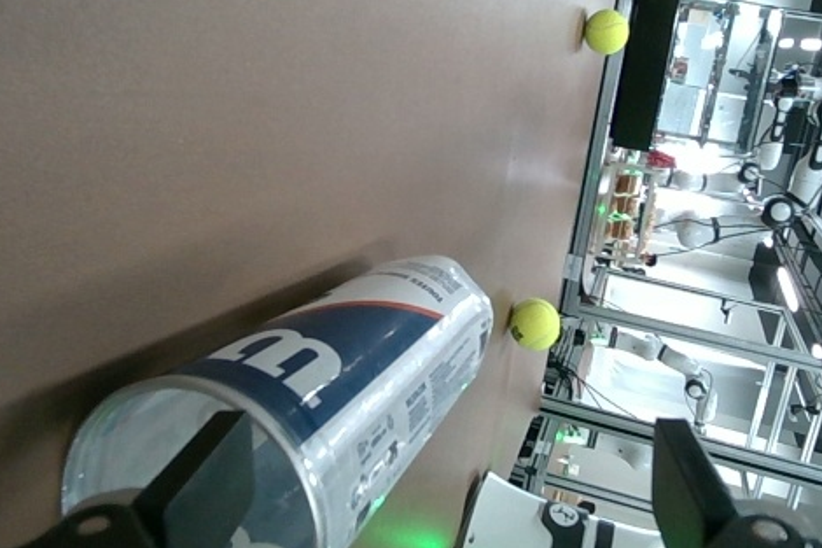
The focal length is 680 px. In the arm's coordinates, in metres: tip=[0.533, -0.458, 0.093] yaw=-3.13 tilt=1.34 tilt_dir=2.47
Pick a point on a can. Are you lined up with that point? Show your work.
Can: at (326, 384)
Going straight down, the gripper lands at: (216, 388)
Error right in the picture: about 0.018 m
Error up in the picture: about -0.017 m
Picture right, in the arm's axes = (cos(yaw), sin(yaw)) = (cos(-3.13), sin(-3.13)) = (-1.000, -0.012)
Picture up, in the arm's axes = (-sin(yaw), cos(yaw)) = (0.012, -1.000)
Move = error right * picture right + error up * picture up = 0.018 * (-1.000, -0.012) + (-0.017) * (0.012, -1.000) = (-0.018, 0.017) m
New position = tip + move = (0.533, -0.458) + (-0.018, 0.017) = (0.515, -0.441) m
Length of the move = sqrt((-0.018)^2 + 0.017^2) = 0.025 m
Lined up (within 0.02 m)? 0.025 >= 0.02, so no
